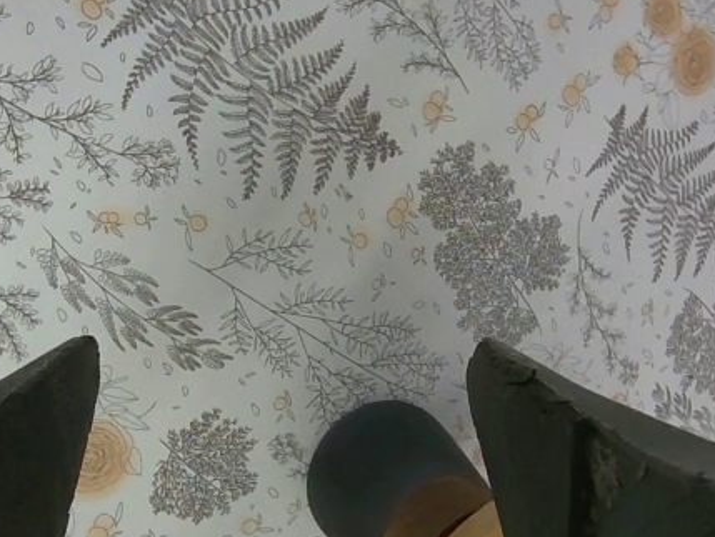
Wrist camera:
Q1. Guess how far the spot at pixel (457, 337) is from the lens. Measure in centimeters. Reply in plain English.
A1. Looking through the camera, the spot at pixel (457, 337) is about 39.2 cm away.

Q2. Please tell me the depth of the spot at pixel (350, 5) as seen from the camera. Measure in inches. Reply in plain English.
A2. The spot at pixel (350, 5) lies at roughly 12.9 in from the camera.

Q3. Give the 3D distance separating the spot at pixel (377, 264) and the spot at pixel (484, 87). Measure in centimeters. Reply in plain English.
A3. A string stretched from the spot at pixel (377, 264) to the spot at pixel (484, 87) would measure 11.4 cm.

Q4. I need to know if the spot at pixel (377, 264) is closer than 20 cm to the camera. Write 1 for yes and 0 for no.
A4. 0

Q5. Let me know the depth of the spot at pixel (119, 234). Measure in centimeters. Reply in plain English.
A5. From the viewpoint of this photo, the spot at pixel (119, 234) is 29.8 cm away.

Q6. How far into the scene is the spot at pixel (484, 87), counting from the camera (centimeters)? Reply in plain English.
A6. The estimated depth of the spot at pixel (484, 87) from the camera is 37.0 cm.

